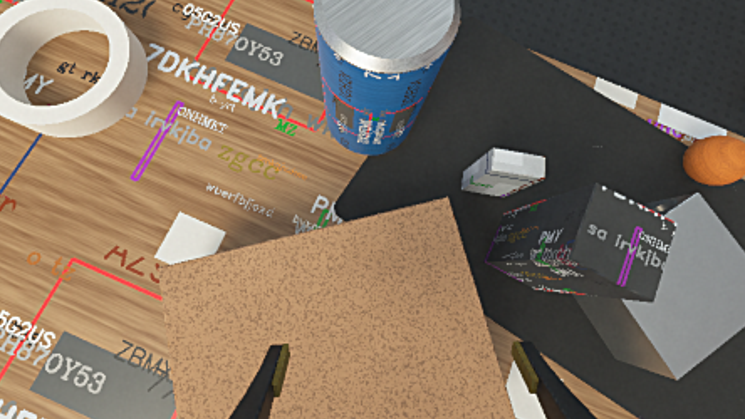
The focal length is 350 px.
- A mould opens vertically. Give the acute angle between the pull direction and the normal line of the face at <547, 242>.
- around 90 deg
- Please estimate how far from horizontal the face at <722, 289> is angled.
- around 0 deg
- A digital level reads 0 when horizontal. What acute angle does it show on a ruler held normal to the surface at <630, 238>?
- around 90 deg
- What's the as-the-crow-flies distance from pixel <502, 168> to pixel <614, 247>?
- around 3 inches
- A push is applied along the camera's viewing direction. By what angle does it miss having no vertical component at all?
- around 80 deg
